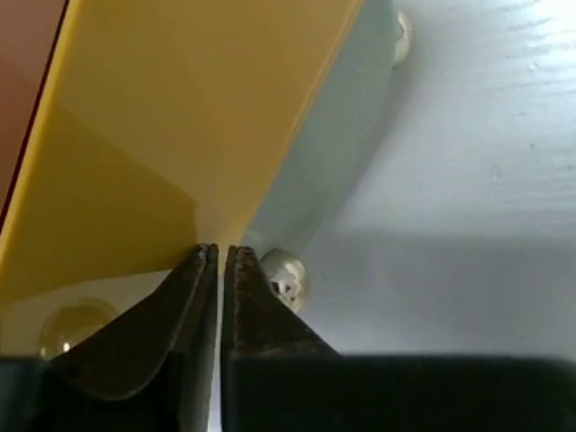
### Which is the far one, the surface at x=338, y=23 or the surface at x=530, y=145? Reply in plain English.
The surface at x=530, y=145 is the farther one.

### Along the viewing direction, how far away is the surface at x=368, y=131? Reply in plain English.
The depth is 0.240 metres.

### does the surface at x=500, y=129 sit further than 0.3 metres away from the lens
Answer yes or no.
No

